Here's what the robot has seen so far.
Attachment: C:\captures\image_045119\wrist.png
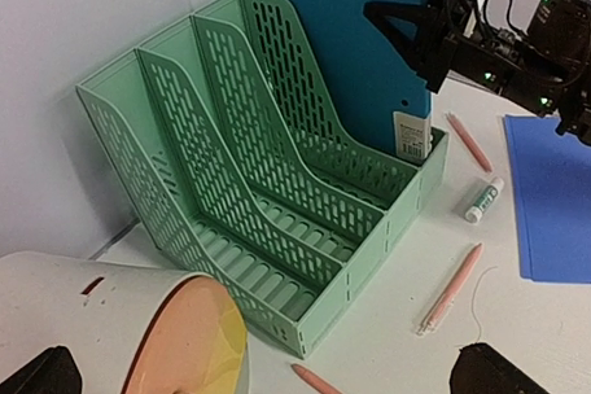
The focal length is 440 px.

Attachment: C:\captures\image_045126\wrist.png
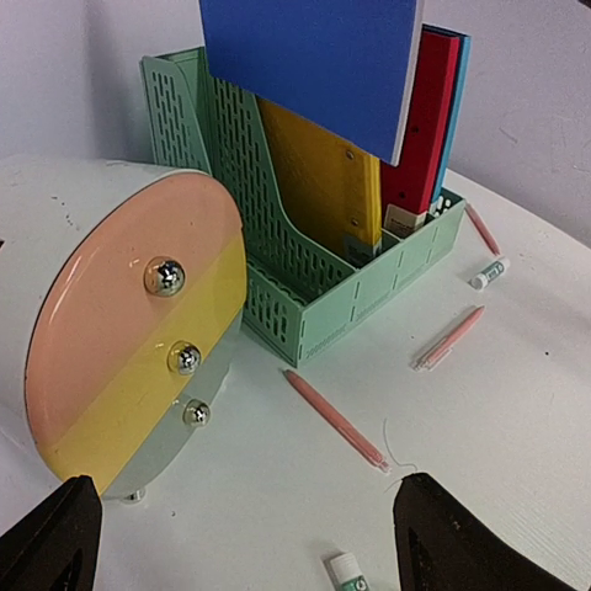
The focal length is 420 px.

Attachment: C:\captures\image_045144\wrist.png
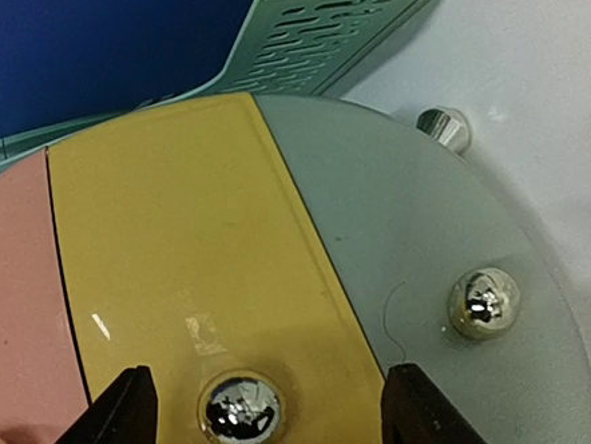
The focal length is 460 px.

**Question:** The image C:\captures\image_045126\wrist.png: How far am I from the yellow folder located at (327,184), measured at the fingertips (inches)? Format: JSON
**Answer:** {"result_in": 14.4}

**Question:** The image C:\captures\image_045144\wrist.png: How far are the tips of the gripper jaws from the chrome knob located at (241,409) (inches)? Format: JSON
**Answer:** {"result_in": 0.4}

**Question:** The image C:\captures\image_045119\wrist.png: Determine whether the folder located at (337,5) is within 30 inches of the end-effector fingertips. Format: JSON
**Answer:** {"result": true}

